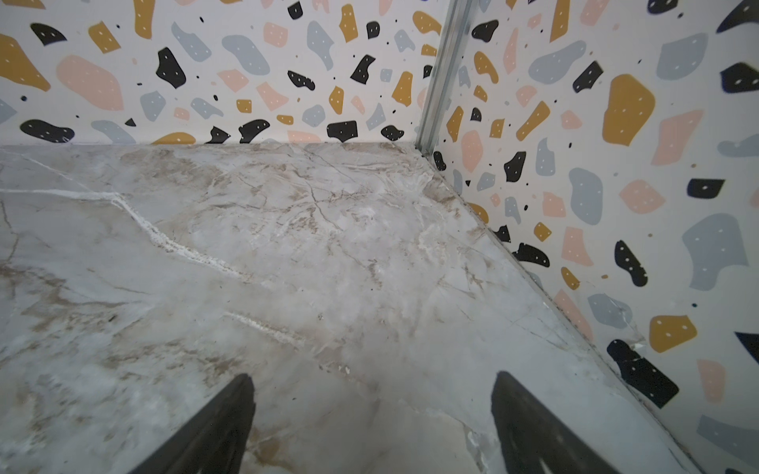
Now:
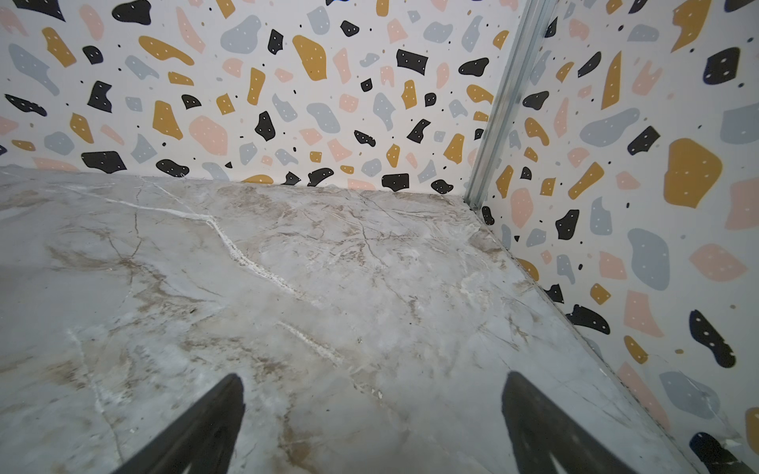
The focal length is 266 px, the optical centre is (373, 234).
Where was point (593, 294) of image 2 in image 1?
[537, 232]
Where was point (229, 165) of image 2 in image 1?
[131, 122]
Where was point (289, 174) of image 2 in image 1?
[215, 130]
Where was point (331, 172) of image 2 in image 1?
[266, 124]
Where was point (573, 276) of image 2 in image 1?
[519, 216]
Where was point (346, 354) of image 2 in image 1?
[307, 334]
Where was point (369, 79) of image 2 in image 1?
[297, 3]
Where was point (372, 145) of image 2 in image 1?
[312, 88]
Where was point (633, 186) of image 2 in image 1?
[576, 125]
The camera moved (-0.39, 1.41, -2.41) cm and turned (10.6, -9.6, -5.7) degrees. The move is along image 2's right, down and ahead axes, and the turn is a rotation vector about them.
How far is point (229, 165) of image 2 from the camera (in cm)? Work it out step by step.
In image 1: (131, 122)
Lens distortion: small
Without the rotation = (131, 122) rotated by (-10.6, 9.6, 5.7) degrees = (221, 168)
Parallax in x = 221 - 229 = -8 px, too small to triangulate
Estimated depth ≈ 47.0 cm
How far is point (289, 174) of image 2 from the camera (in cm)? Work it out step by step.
In image 1: (215, 130)
Lens distortion: small
Without the rotation = (215, 130) rotated by (-10.6, 9.6, 5.7) degrees = (284, 178)
Parallax in x = 284 - 289 = -5 px, too small to triangulate
Estimated depth ≈ 49.5 cm
